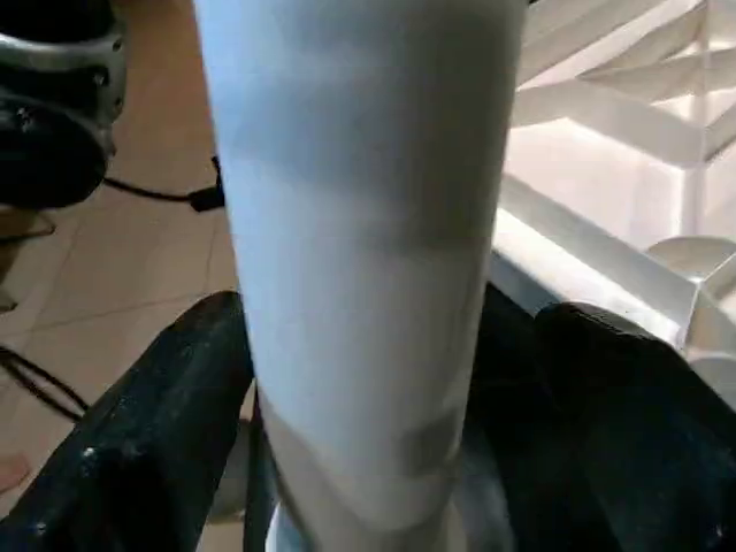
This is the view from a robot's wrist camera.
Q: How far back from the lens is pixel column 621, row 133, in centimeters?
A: 29.9 cm
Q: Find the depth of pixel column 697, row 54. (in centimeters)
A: 33.3 cm
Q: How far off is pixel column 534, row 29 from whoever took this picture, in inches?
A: 15.6 in
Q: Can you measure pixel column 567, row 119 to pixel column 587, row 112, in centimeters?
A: 1.4 cm
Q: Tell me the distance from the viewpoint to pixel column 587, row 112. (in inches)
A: 12.6 in
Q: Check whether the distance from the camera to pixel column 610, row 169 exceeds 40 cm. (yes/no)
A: no
